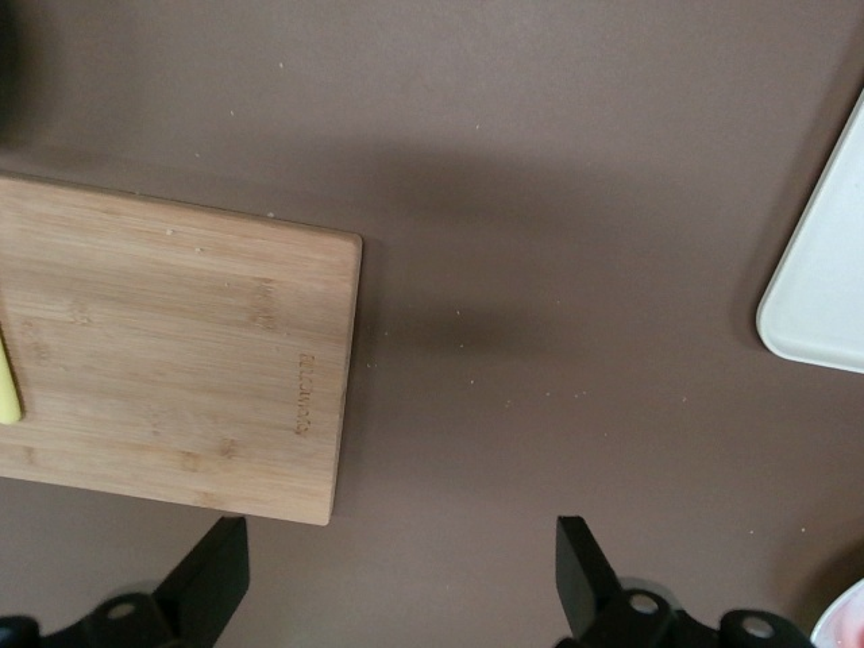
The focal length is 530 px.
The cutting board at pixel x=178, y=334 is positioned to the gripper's left.
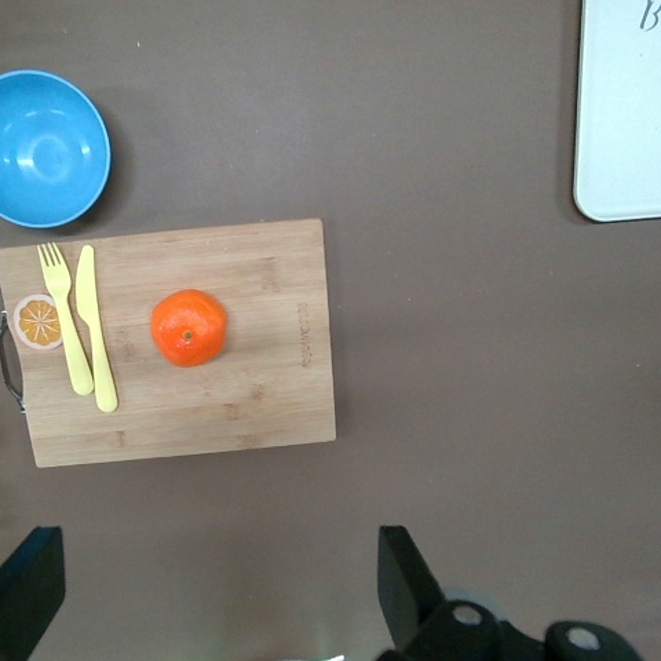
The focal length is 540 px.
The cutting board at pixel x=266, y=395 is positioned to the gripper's right.
